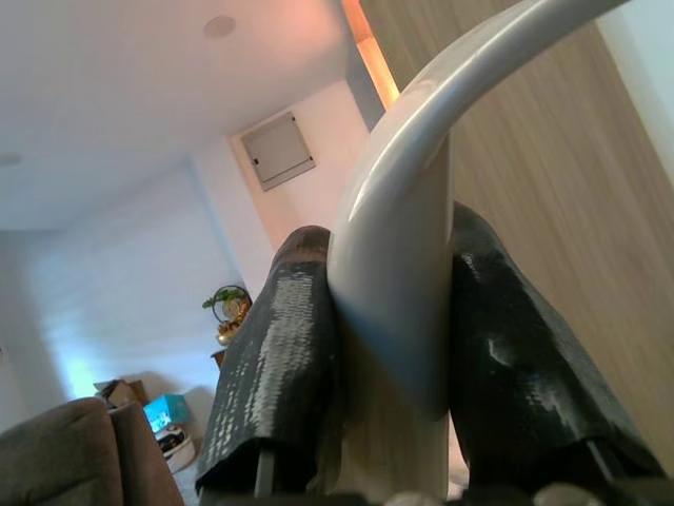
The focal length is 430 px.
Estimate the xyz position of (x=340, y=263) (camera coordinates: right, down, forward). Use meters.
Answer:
(0.000, 0.003, 0.065)

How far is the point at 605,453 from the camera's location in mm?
79

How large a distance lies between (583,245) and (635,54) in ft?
1.267

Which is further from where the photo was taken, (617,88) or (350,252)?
(617,88)

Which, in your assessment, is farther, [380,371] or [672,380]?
[672,380]

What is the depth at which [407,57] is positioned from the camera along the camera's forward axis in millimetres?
1004

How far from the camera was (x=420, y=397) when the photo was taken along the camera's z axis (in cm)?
6.9

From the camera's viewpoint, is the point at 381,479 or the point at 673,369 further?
the point at 673,369

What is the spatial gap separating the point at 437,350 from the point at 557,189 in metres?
0.994

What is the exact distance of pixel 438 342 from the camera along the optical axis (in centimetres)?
6.6

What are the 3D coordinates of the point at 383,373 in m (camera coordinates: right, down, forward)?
(0.007, 0.020, 0.067)

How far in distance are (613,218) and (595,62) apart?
1.100ft

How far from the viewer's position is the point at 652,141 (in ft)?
2.867

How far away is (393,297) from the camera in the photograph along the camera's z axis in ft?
0.206

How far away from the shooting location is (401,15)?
100.1 cm

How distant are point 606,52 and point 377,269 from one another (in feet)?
3.572

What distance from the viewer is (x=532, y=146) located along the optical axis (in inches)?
36.79

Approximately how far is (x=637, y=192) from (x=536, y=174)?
206 millimetres

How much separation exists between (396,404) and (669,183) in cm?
107.2

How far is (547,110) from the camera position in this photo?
0.925 metres

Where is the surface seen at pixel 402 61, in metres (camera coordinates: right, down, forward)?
(0.155, -0.438, 1.007)
